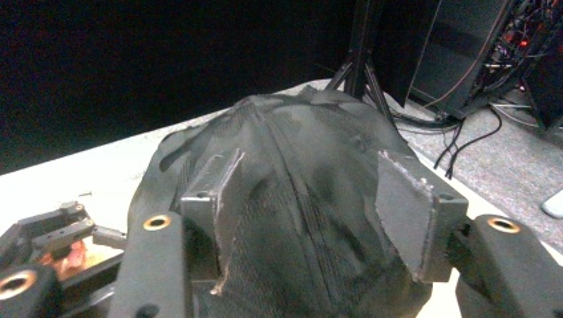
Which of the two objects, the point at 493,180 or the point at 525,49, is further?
the point at 525,49

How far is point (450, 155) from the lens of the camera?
53.42 inches

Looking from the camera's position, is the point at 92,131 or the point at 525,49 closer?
the point at 92,131

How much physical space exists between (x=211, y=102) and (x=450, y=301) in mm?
1194

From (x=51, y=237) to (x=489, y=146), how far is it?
169.1 cm

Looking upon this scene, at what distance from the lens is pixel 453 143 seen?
1419 millimetres

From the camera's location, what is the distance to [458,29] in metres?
1.200

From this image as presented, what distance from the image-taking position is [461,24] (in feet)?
3.869

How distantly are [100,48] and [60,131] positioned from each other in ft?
1.198

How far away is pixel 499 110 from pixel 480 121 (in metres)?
0.174

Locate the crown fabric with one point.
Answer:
(299, 133)

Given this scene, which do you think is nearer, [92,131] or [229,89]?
[92,131]

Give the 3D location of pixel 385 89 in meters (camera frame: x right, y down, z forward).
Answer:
(0.543, -0.360, 1.493)

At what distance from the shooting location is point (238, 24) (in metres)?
1.135

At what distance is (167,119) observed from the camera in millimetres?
1267

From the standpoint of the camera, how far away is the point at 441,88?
4.561 ft

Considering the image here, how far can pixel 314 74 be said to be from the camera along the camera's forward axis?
58.42 inches

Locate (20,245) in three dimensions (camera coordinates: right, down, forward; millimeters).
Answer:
(-234, 79, 258)
